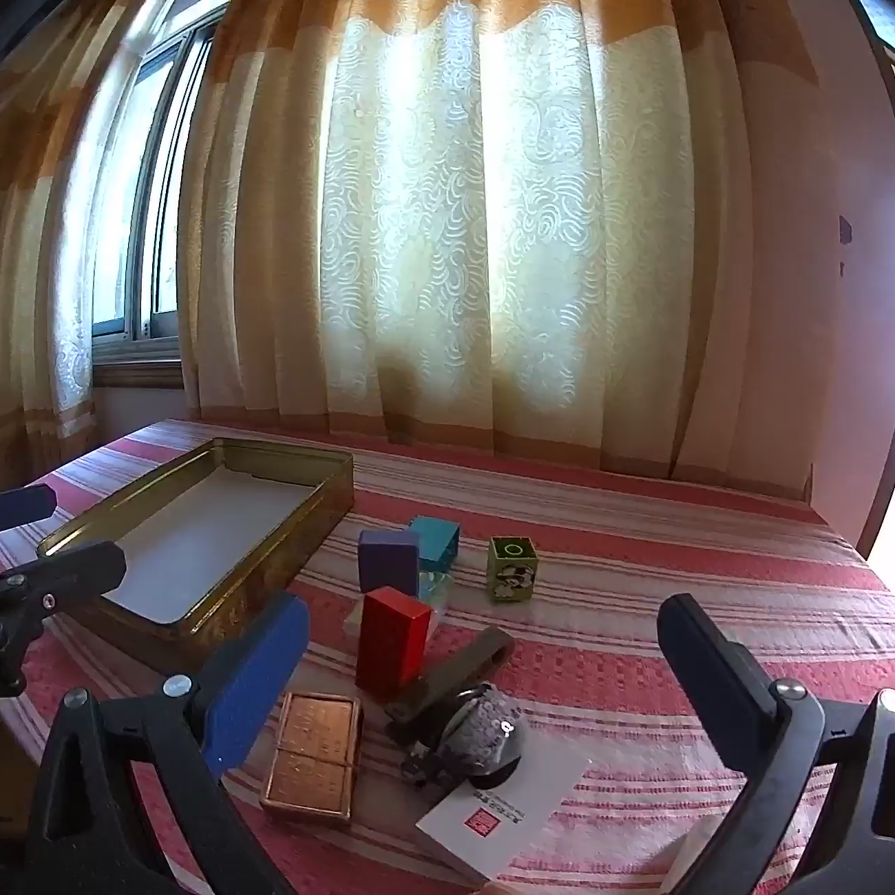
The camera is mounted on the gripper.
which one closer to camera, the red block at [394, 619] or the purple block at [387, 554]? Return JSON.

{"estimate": "red block"}

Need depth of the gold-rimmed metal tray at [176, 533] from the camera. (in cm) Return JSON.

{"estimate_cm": 32.4}

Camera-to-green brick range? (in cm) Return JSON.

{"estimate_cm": 29.5}

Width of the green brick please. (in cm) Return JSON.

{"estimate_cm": 3.5}

